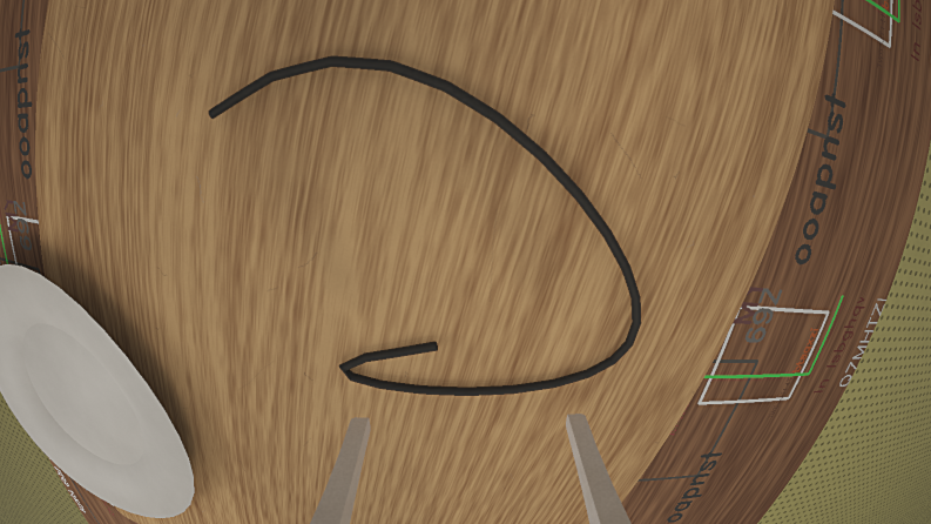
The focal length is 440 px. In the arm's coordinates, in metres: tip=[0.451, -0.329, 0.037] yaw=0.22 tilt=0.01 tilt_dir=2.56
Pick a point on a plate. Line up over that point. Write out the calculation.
Plate: pixel (80, 395)
Where the gripper would land: (467, 347)
Error right in the picture ≈ -0.233 m
Error up in the picture ≈ -0.048 m
Picture right, in the arm's axes = (cos(yaw), sin(yaw)) = (cos(0.22), sin(0.22)) = (0.976, 0.218)
Picture up, in the arm's axes = (-sin(yaw), cos(yaw)) = (-0.218, 0.976)
Move = error right × picture right + error up × picture up = -0.233 × (0.976, 0.218) + (-0.048) × (-0.218, 0.976) = (-0.217, -0.098) m
New position = tip + move = (0.451, -0.329) + (-0.217, -0.098) = (0.234, -0.427) m
Distance to move = √((-0.217)² + (-0.098)²) = 0.238 m
Lined up before the move (within 0.02 m)? 0.238 ≥ 0.02, so no
